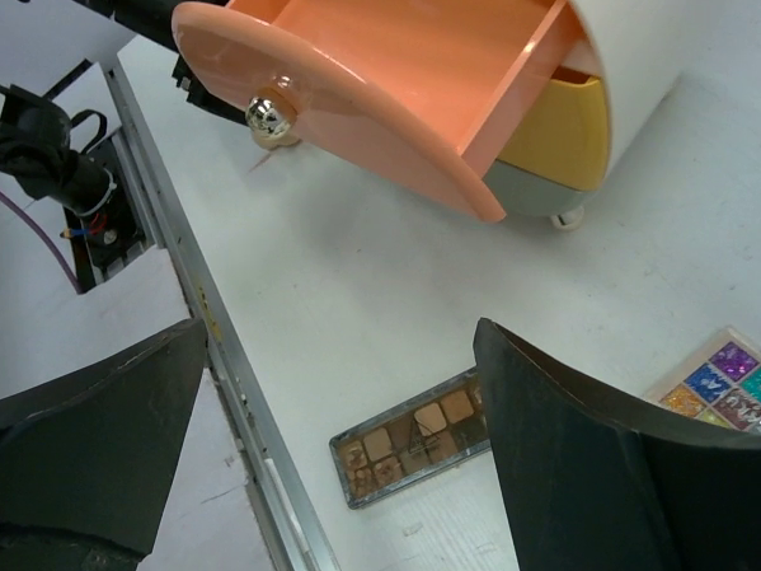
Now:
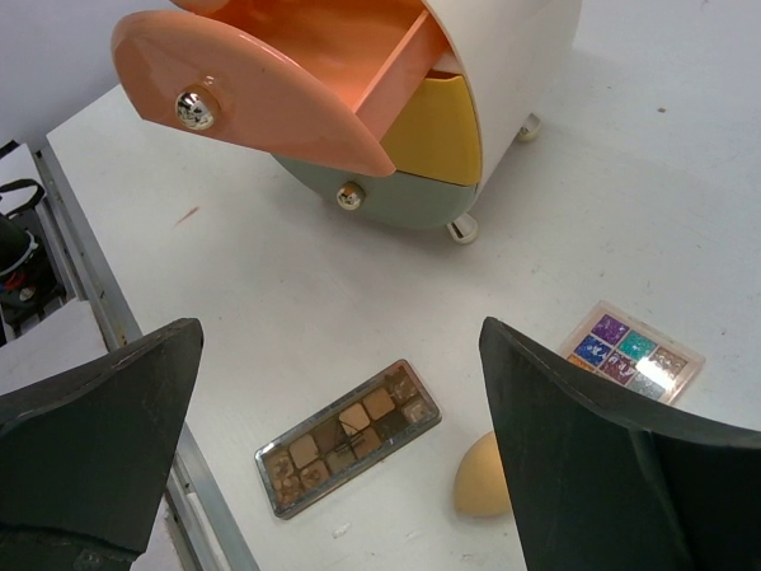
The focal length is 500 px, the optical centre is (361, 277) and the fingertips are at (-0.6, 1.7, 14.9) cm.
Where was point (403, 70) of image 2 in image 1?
[524, 81]
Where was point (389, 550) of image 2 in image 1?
[459, 557]
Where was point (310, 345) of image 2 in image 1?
[387, 329]
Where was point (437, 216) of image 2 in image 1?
[540, 207]
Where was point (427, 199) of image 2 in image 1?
[531, 190]
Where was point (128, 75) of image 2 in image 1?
[193, 62]
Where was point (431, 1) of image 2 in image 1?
out of view
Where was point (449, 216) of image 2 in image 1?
[555, 210]
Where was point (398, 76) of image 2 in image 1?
[517, 90]
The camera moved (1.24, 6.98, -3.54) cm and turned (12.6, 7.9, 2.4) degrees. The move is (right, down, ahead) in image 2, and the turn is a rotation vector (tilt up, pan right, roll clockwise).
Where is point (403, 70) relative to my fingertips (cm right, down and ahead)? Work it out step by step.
Match in image 1: (524, 81)
Lens distortion: small
Without the rotation = (524, 81) rotated by (-12.6, -7.9, -2.4) degrees = (438, 199)
Disparity in y = 199 - 70 = 129 px
Pixels from centre = 199 - 277 = -78 px
Depth = (focal length × move down - pixels from centre × move ahead) / disparity = (500 × 6.98 - (-78) × (-3.54)) / 129 = (3490 - 276.12) / 129 = 3213.88 / 129 = 24.9 cm
Right of the camera = (x - centre x) × depth / focal length = (403 - 361) × 24.9 / 500 = 2.1 cm
Down from the camera = (y - centre y) × depth / focal length = (70 - 277) × 24.9 / 500 = -10.3 cm
From the fingertips = (right, down, depth) - fingertips = (2.1, -10.3, 24.9) - (-0.6, 1.7, 14.9) = (2.7, -12.0, 10.0) cm
Would the fingertips close on that exact spot? no
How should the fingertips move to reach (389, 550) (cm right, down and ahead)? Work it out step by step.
Match in image 1: (459, 557)
Lens distortion: small
Without the rotation = (459, 557) rotated by (-12.6, -7.9, -2.4) degrees = (415, 712)
Disparity in y = 712 - 550 = 162 px
Pixels from centre = 712 - 277 = 435 px
Depth = (focal length × move down - pixels from centre × move ahead) / disparity = (500 × 6.98 - 435 × (-3.54)) / 162 = (3490 - (-1539.9)) / 162 = 5029.9 / 162 = 31.0 cm
Right of the camera ≈ 1.8 cm
Down from the camera ≈ 17.1 cm
From the fingertips = (right, down, depth) - fingertips = (1.8, 17.1, 31.0) - (-0.6, 1.7, 14.9) = (2.4, 15.4, 16.1) cm
Would the fingertips close on that exact spot? no
